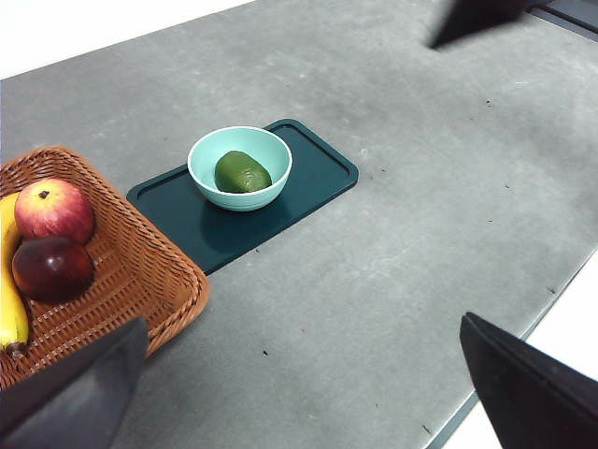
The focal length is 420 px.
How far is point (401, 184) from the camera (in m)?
0.560
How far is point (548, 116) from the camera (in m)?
0.671
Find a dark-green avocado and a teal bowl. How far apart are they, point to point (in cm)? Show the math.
Dark-green avocado: at (243, 173), depth ≈ 48.8 cm
Teal bowl: at (269, 150), depth ≈ 51.9 cm
Difference across the image ≈ 4.2 cm
Depth difference = 51.9 - 48.8 = 3.1 cm
Total distance = √(difference across the image² + depth difference²) = √(4.2² + 3.1²) = 5.2 cm
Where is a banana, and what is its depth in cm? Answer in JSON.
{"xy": [8, 298], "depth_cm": 38.3}
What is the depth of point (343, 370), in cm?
39.8
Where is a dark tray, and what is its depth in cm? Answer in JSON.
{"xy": [319, 178], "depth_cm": 55.5}
